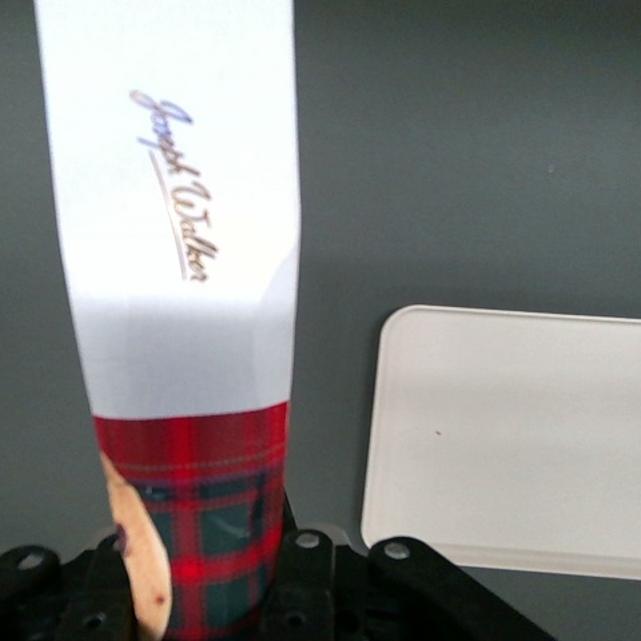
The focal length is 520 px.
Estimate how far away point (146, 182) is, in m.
0.077
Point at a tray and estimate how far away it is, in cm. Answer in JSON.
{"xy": [526, 440], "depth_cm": 50.1}
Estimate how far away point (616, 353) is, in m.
0.482
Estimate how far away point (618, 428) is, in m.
0.493
